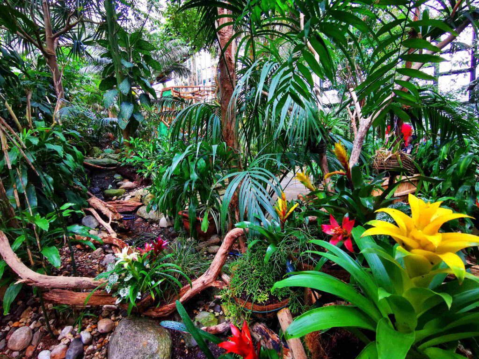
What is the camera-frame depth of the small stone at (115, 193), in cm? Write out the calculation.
Opposite edges: (103, 194), (125, 192)
Real span across the view ≈ 28.1 cm
Apparent span = sqrt((125 - 103)^2 + (194 - 192)^2) = 22 px
Focal length ≈ 220 px
Distance from the camera = focal length * real span / apparent span = 220 * 28.1 / 22 = 281.0 cm
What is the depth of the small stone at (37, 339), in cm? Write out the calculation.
Opposite edges: (38, 330), (35, 345)
Real span across the view ≈ 8.5 cm
Apparent span = sqrt((38 - 35)^2 + (345 - 330)^2) = 15 px
Distance from the camera = focal length * real span / apparent span = 220 * 8.5 / 15 = 124.7 cm
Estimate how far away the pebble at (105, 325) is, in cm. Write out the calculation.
Opposite edges: (97, 325), (114, 325)
Real span across the view ≈ 9.7 cm
Apparent span = 114 - 97 = 17 px
Distance from the camera = focal length * real span / apparent span = 220 * 9.7 / 17 = 125.5 cm
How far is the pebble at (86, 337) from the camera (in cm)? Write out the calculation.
Opposite edges: (86, 330), (86, 344)
Real span across the view ≈ 7.5 cm
Apparent span = 344 - 330 = 14 px
Distance from the camera = focal length * real span / apparent span = 220 * 7.5 / 14 = 117.9 cm
